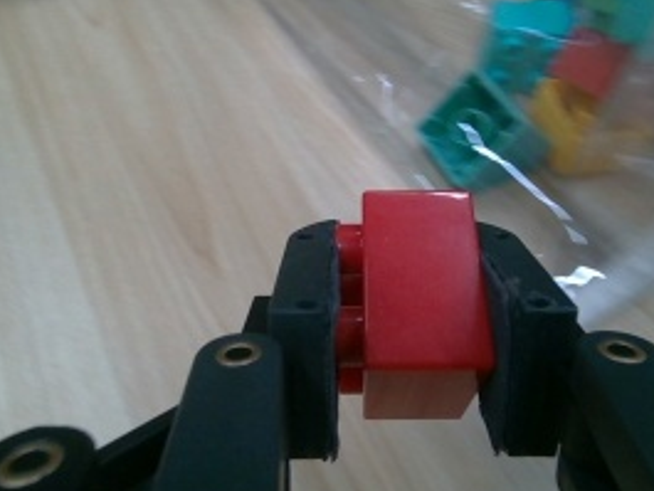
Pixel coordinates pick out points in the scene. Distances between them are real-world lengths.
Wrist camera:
Tell me how far it is between point (x=65, y=109) and point (x=608, y=213).
Answer:
0.214 m.
farther from camera: point (x=608, y=213) or point (x=420, y=479)?
Answer:
Point (x=608, y=213).
What's the distance from my viewpoint to point (x=196, y=324)?
Answer:
0.169 m.
What is the true 3D distance from point (x=403, y=102) to point (x=196, y=324)?
Answer:
0.123 m.
